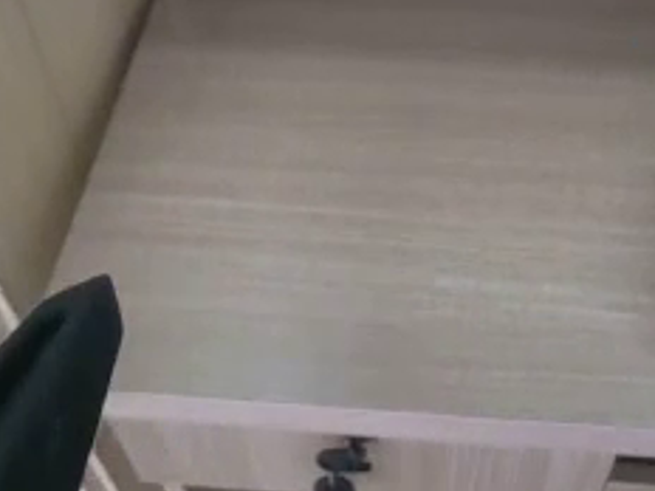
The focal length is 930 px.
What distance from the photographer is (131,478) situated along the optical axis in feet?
2.48

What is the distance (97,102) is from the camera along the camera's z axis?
2.034 ft

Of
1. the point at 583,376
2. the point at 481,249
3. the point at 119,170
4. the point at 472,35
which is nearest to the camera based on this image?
the point at 583,376

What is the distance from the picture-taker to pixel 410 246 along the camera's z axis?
1.743 ft

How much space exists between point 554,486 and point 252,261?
0.23 m

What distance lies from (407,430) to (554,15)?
338 mm

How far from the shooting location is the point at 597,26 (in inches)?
25.60

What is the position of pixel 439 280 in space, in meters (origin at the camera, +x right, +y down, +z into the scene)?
(0.063, 0.020, 0.515)

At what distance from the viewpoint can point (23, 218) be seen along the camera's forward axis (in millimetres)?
544

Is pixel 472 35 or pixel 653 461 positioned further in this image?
pixel 472 35

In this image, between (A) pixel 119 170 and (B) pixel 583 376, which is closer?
(B) pixel 583 376

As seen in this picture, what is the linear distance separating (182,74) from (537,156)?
0.24 m

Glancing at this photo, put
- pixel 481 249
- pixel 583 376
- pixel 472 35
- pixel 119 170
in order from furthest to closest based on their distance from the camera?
pixel 472 35 → pixel 119 170 → pixel 481 249 → pixel 583 376

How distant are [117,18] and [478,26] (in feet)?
0.79

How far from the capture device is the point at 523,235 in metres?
0.53

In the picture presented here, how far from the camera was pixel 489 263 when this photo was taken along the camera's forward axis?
1.711ft

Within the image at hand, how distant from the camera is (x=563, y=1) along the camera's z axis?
2.197ft

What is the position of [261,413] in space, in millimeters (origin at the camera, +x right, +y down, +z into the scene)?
(-33, 87, 476)

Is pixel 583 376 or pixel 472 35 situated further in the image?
pixel 472 35

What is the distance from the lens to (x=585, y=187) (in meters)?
0.56

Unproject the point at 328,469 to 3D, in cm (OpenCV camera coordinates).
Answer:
(0.2, 12.5, 51.0)

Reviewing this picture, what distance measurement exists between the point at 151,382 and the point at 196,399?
0.03 meters

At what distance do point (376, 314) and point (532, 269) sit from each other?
3.62 inches
